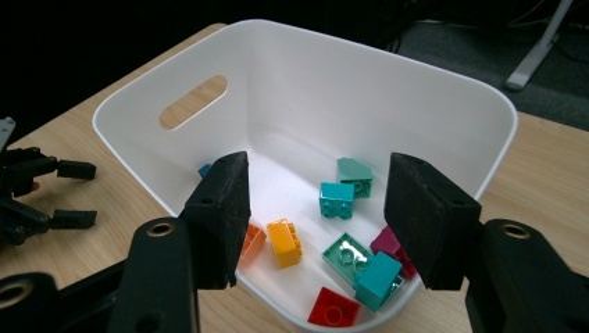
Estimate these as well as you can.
**Jaw opening for the teal block at [336, 193]?
[A] 0.017 m [B] 0.030 m**
B

**Depth of the teal block at [336, 193] from the viewer?
[A] 0.281 m [B] 0.129 m**
A

